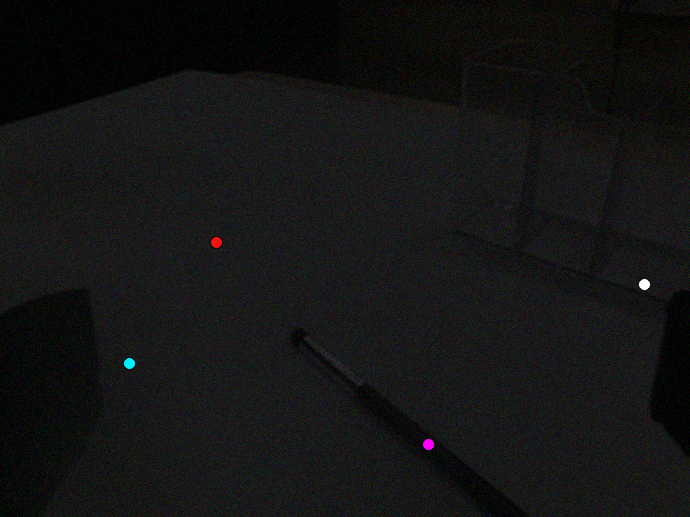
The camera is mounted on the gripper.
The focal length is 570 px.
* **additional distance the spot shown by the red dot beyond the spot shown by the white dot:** 6.3 cm
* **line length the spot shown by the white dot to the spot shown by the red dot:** 23.5 cm
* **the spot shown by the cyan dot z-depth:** 25.7 cm
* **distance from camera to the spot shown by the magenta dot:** 20.7 cm
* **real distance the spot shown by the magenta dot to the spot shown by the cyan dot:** 14.0 cm
